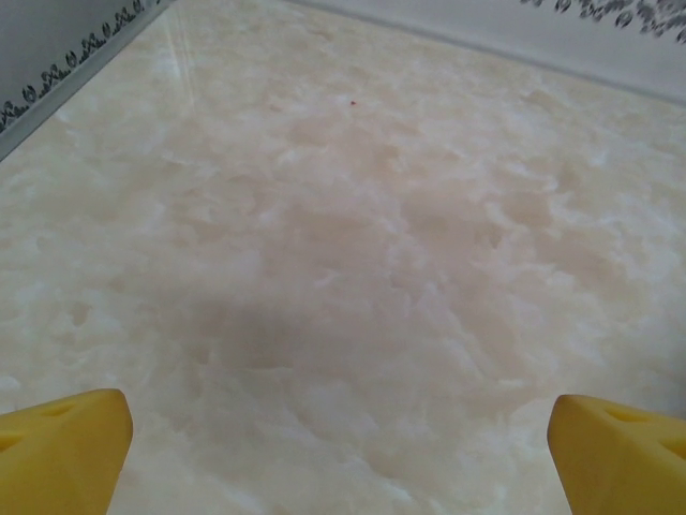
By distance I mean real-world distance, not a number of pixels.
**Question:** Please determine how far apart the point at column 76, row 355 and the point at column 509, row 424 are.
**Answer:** Estimated: 22.5 centimetres.

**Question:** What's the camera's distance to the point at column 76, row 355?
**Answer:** It's 21.2 centimetres away.

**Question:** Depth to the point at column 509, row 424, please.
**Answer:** Approximately 21.7 centimetres.

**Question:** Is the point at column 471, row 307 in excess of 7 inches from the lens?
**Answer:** Yes.

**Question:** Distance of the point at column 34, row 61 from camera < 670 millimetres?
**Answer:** Yes.

